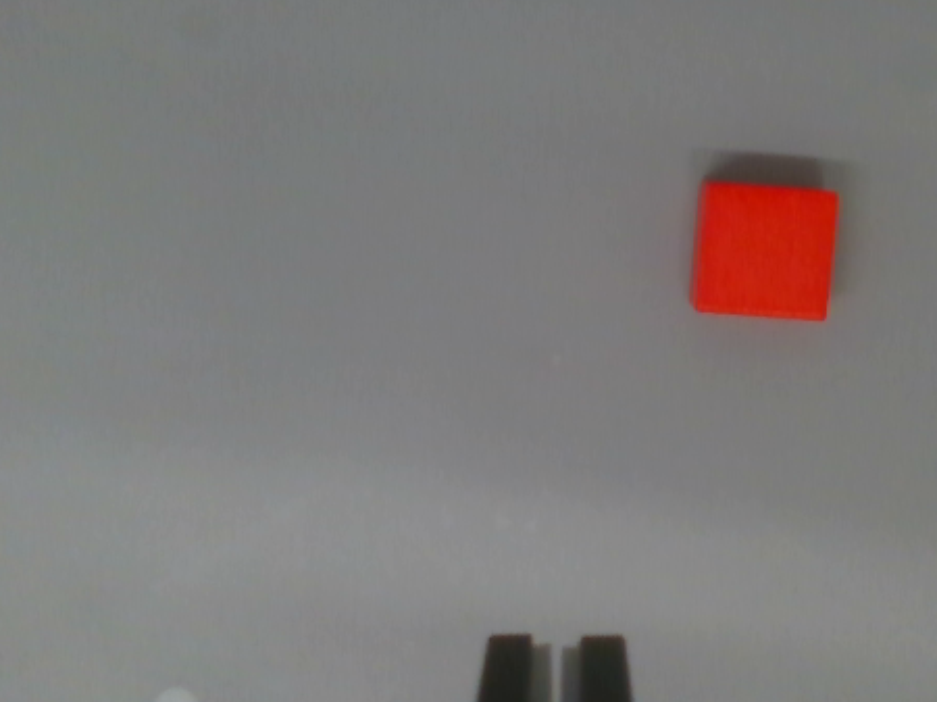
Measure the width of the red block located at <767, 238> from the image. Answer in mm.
Best guess: 44 millimeters.
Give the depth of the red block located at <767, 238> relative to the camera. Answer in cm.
It's roughly 42.2 centimeters from the lens.
